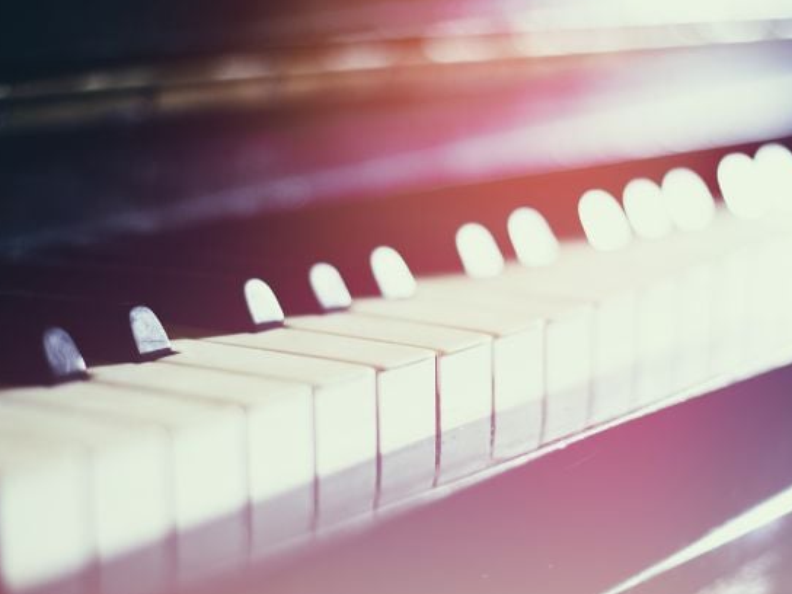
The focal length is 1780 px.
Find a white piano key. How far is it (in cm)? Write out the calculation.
Location: (192, 460)
Endpoints: (82, 382), (245, 527)
Size in pixels = √((245 - 82)² + (527 - 382)²) = 218 px
Actual size ≈ 3.3 cm
Depth = focal length · actual size / size in pixels = 1780 · 3.3 / 218 = 26.9 cm
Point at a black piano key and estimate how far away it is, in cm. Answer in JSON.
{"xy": [123, 288], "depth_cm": 32.1}
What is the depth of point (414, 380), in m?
0.296
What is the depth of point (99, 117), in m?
0.348
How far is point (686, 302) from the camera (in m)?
0.366
